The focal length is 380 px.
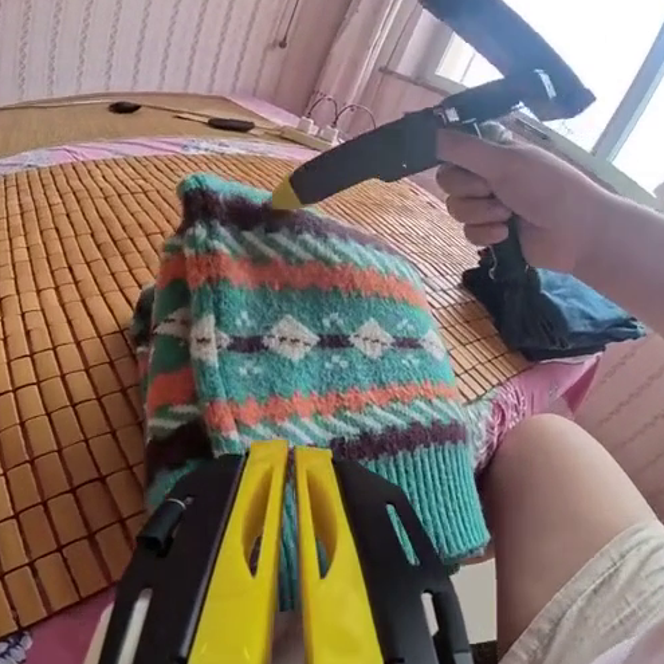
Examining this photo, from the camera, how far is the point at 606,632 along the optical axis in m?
0.181

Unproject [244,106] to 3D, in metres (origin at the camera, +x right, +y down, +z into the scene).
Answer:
(-0.363, -1.053, 1.601)

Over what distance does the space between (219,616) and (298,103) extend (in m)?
2.437

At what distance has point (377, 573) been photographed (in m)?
0.069

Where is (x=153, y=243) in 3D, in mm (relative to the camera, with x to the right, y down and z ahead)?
(-259, -144, 534)

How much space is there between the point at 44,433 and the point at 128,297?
21.0cm

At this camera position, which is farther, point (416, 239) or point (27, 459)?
point (416, 239)

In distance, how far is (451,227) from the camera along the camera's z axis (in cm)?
107.1

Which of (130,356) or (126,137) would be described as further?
(126,137)

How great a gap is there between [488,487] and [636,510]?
19.0 cm

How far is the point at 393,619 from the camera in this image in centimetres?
5.8

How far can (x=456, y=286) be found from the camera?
754mm

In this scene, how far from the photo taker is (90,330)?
0.363 meters

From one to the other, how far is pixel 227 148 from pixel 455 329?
32.29 inches

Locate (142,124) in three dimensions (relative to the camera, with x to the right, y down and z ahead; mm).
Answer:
(-564, -700, 1056)

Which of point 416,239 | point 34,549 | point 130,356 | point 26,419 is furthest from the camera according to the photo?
point 416,239

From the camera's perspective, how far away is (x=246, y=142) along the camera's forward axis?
1112 millimetres

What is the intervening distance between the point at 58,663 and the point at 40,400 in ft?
0.745

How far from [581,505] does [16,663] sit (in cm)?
52.1

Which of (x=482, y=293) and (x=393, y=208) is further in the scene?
(x=393, y=208)

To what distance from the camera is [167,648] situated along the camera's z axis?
46mm

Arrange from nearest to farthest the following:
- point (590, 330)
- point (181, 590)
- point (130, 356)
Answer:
point (181, 590), point (130, 356), point (590, 330)

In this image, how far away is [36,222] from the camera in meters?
0.498
